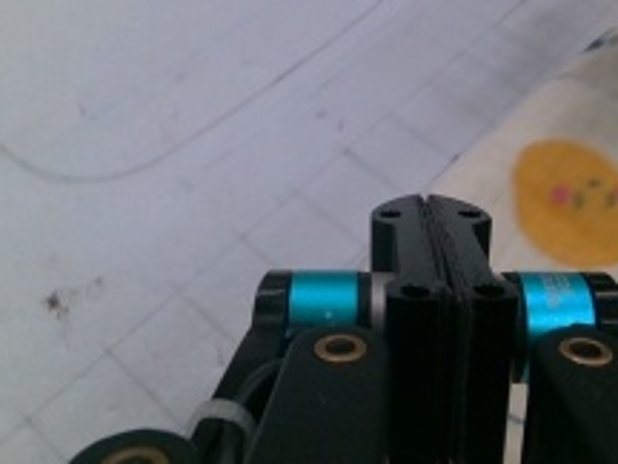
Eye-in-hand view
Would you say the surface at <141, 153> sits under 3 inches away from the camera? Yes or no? No.
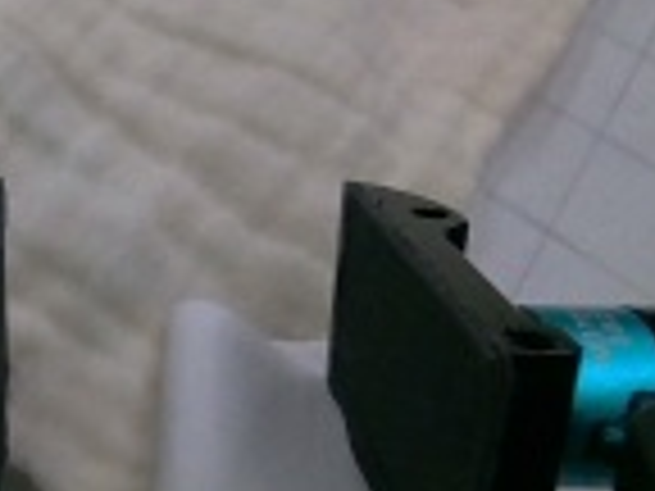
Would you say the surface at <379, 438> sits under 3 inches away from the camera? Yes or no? No.
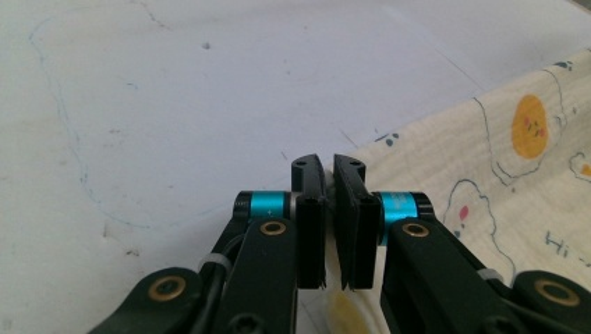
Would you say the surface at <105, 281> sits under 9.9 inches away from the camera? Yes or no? Yes.
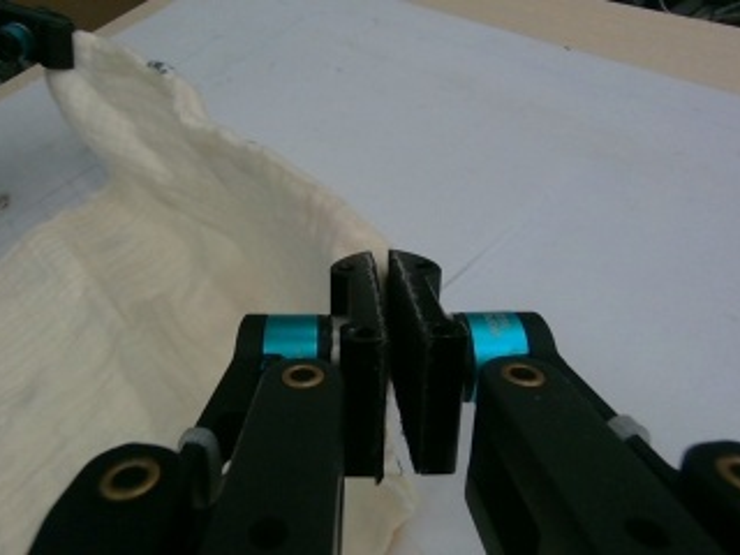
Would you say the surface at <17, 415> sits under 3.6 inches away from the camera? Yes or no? No.
